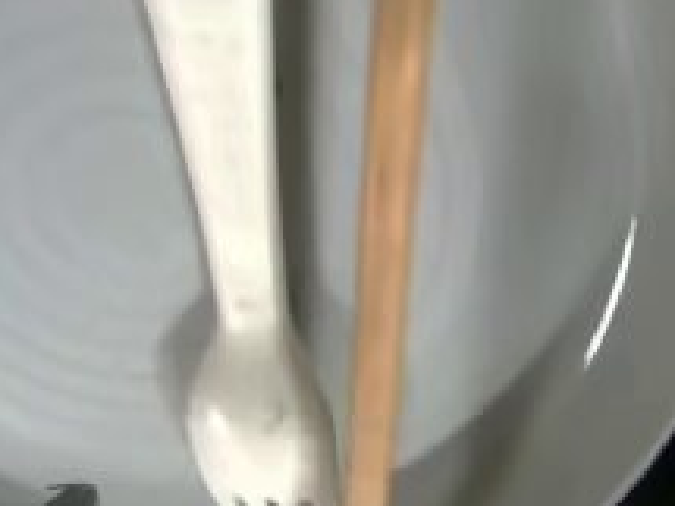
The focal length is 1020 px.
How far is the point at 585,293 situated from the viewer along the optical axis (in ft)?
0.559

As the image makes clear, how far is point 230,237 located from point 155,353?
0.104 feet

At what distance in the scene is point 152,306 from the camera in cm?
18.1

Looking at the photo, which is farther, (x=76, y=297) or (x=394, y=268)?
(x=76, y=297)

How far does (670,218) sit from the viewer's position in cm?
15.4

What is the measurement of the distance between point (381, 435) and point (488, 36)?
6.3cm

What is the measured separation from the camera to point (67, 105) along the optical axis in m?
0.161

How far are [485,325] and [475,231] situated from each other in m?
0.019

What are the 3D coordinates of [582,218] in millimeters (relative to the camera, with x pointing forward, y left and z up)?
(163, -40, 6)

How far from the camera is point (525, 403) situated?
18.3cm

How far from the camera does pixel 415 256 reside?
0.560 ft

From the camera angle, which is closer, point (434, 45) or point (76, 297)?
point (434, 45)

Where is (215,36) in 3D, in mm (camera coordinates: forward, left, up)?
(149, 18, 32)

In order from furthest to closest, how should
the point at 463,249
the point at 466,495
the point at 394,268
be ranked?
the point at 466,495 > the point at 463,249 > the point at 394,268

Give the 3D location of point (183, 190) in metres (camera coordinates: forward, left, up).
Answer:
(0.168, 0.025, 0.011)

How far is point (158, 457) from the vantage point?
0.660 feet

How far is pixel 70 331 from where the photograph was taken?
18.6cm

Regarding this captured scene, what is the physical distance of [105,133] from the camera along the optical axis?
0.164 m

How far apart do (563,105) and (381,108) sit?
1.33 inches

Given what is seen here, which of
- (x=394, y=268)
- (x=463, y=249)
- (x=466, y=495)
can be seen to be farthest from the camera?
(x=466, y=495)

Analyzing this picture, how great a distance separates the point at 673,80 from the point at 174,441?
11.4cm

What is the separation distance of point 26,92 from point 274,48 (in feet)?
0.136

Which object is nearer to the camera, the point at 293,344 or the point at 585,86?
the point at 585,86
